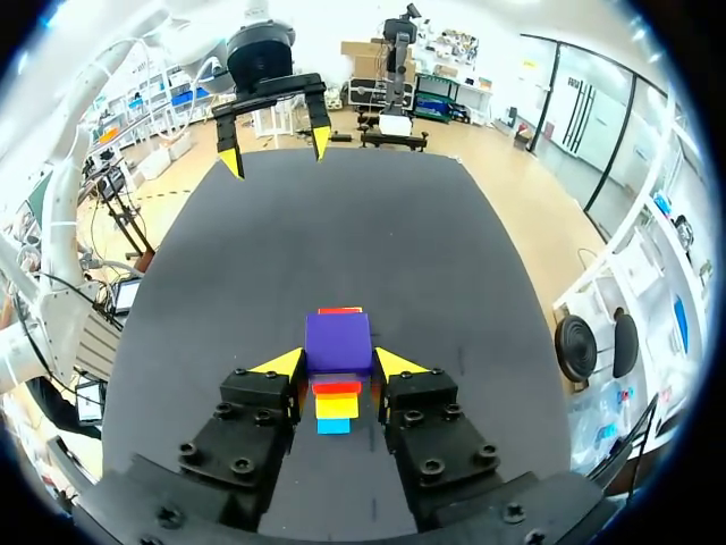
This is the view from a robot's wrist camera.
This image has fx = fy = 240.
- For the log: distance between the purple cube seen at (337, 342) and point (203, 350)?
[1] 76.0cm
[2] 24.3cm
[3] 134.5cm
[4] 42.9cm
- 2
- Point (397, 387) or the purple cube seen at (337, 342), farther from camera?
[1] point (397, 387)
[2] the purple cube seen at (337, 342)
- 2
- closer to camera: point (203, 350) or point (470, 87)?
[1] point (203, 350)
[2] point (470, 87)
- 1
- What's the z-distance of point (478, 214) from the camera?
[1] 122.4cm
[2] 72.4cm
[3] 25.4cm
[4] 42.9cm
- 4
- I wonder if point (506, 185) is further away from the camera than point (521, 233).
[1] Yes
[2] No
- 1
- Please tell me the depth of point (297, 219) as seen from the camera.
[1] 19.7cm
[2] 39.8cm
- 2
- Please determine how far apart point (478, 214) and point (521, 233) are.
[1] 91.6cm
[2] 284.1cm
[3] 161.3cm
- 3
